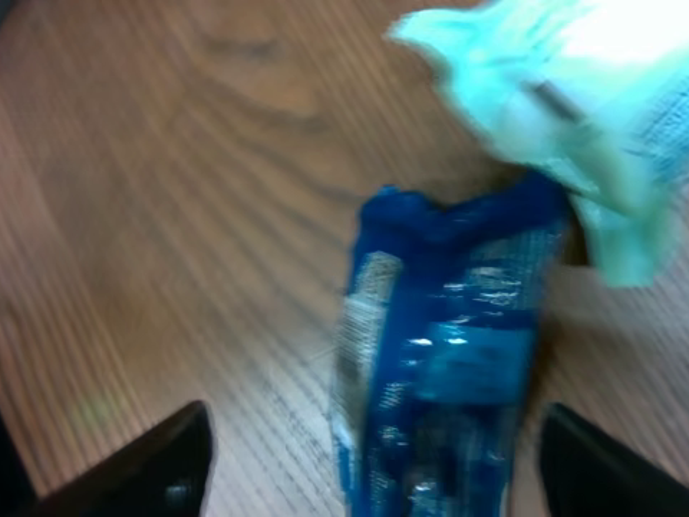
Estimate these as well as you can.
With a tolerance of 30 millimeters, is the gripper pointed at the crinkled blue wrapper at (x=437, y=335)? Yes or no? yes
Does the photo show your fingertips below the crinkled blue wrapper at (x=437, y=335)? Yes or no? yes
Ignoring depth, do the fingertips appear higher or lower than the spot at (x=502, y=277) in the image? lower
